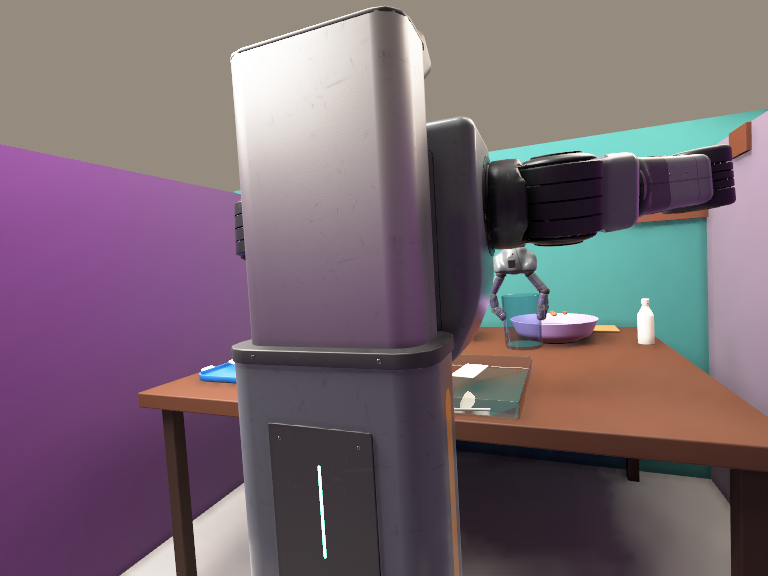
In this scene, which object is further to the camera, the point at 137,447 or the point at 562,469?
the point at 562,469

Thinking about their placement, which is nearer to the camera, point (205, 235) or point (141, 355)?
point (141, 355)

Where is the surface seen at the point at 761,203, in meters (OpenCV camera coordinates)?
(1.308, -0.293, 1.413)

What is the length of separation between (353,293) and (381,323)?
0.041 m

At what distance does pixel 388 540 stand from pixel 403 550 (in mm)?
16

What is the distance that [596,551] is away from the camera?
1525mm

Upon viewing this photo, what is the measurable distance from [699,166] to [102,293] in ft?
5.869

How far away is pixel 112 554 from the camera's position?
1.521 metres

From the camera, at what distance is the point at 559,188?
49.0 cm

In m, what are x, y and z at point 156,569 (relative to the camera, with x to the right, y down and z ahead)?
(-0.873, 1.080, 1.565)

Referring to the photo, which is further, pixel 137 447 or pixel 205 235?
pixel 205 235

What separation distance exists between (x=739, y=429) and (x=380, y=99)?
96.1 centimetres

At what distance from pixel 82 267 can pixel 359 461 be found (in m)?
1.520

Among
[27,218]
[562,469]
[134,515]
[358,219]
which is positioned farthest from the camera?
[562,469]

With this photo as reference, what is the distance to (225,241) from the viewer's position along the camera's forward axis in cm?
211.6

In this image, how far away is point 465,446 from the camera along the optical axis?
7.838 feet

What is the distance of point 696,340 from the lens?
1940 millimetres

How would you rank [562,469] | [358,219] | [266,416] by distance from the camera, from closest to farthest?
[358,219] → [266,416] → [562,469]

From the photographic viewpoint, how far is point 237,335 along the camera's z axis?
85.59 inches

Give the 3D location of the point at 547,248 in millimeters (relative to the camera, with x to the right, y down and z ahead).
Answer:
(863, -208, 2151)

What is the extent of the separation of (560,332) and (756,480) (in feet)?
2.900

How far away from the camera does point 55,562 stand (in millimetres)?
1347

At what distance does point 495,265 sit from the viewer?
108.0 cm
